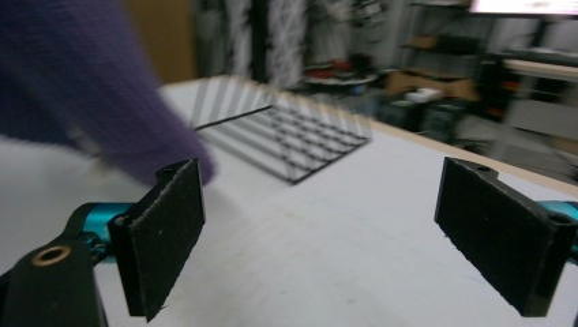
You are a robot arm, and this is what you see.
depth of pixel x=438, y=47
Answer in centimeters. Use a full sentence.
Pixel x=438, y=47 sits 264.8 centimeters from the camera.

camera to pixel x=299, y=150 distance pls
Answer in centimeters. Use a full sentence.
Pixel x=299, y=150 appears at a camera distance of 37.9 centimeters.

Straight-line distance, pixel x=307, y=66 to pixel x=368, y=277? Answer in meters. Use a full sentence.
Going straight from pixel x=307, y=66 to pixel x=368, y=277 covers 2.977 meters.

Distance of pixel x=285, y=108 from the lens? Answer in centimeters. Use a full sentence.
Pixel x=285, y=108 is at a depth of 52.1 centimeters.

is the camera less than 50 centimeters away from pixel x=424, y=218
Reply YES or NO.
YES

